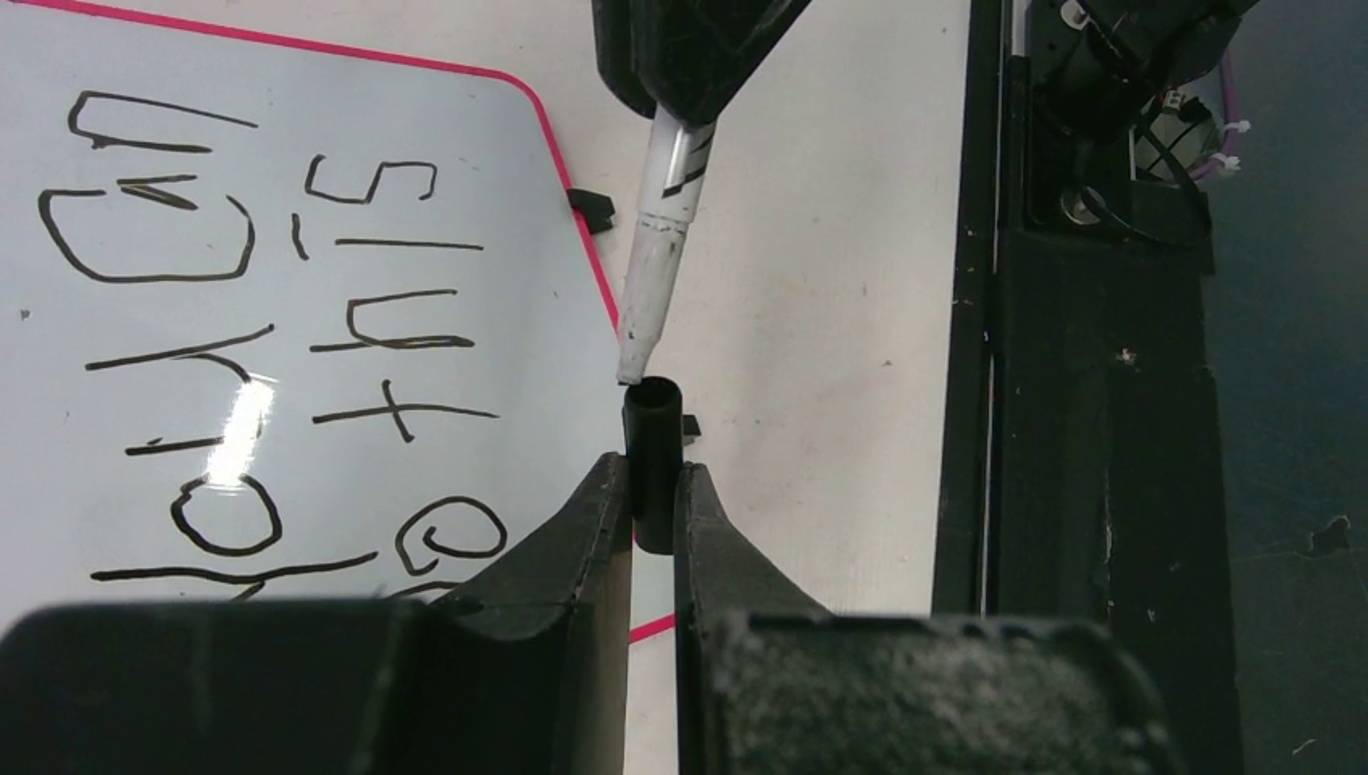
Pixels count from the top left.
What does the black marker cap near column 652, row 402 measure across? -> ~1.0 cm
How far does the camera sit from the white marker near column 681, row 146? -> ~10.7 cm
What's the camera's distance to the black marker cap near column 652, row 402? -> ~13.0 cm
